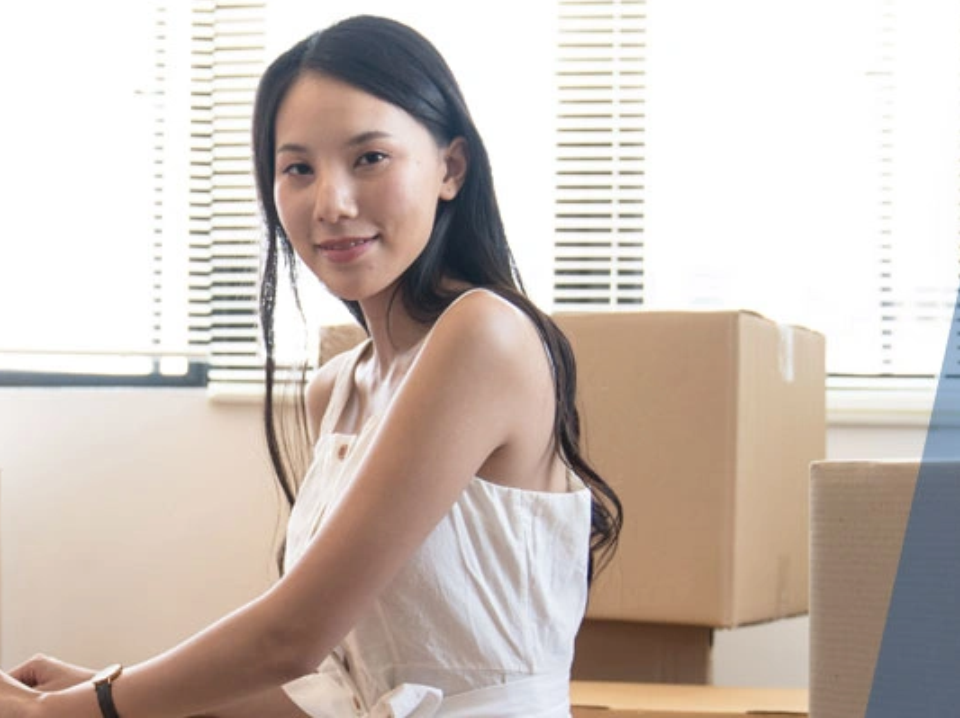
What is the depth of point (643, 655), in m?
2.29
